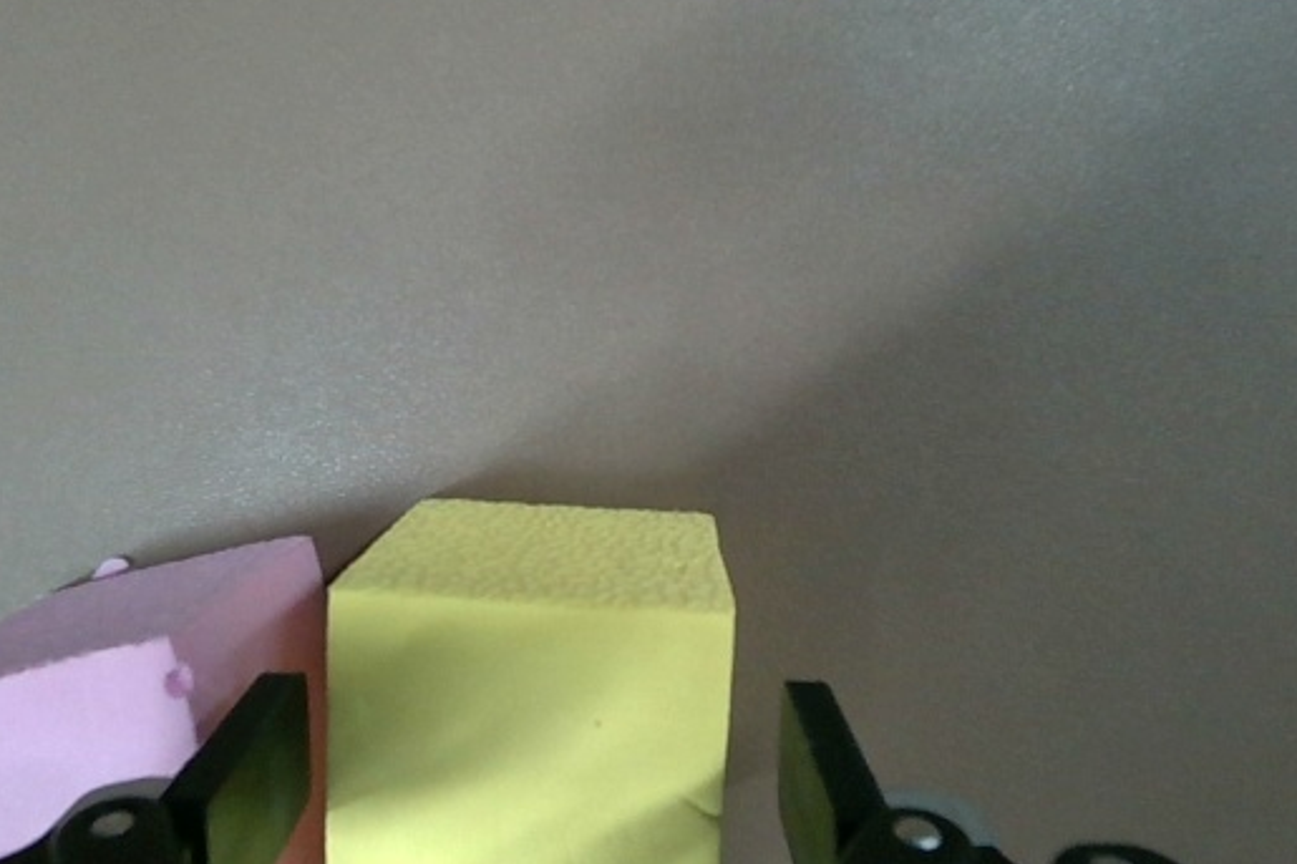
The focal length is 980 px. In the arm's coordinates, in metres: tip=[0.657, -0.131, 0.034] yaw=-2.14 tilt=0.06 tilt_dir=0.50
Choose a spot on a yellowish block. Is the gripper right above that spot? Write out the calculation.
Yellowish block: pixel (532, 656)
Where the gripper would land: (543, 745)
Offset right in the picture ≈ 0.002 m
Offset up in the picture ≈ 0.023 m
Picture right, in the arm's axes = (cos(yaw), sin(yaw)) = (cos(-2.14), sin(-2.14)) = (-0.539, -0.842)
Picture up, in the arm's axes = (-sin(yaw), cos(yaw)) = (0.842, -0.539)
Move = offset right · picture right + offset up · picture up = 0.002 · (-0.539, -0.842) + 0.023 · (0.842, -0.539) = (0.018, -0.014) m
New position = tip + move = (0.657, -0.131) + (0.018, -0.014) = (0.675, -0.145) m
Length of the move = √(0.018² + (-0.014)²) = 0.023 m
Lined up (within 0.02 m)? 0.023 ≥ 0.02, so no
